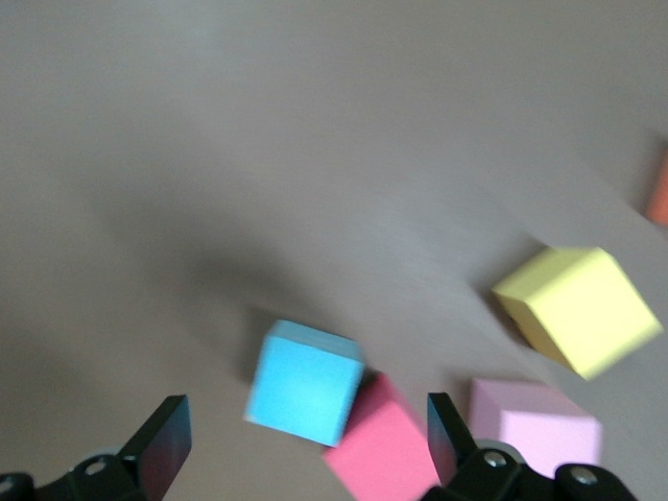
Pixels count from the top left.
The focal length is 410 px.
(1) Which side of the frame, right or left, would you cut away to lose the matte yellow foam cube at (576,307) while keeping the bright blue block at (309,367)?
Solution: right
(2) Suppose the matte yellow foam cube at (576,307) is dragged straight away from the bright blue block at (309,367). Which way does it move in the camera's view, left or right?
Solution: right
(3) Taking the top-left corner as the origin, which would have the minimum y pixel coordinate, the matte yellow foam cube at (576,307) or the pink block at (381,459)?
Solution: the matte yellow foam cube
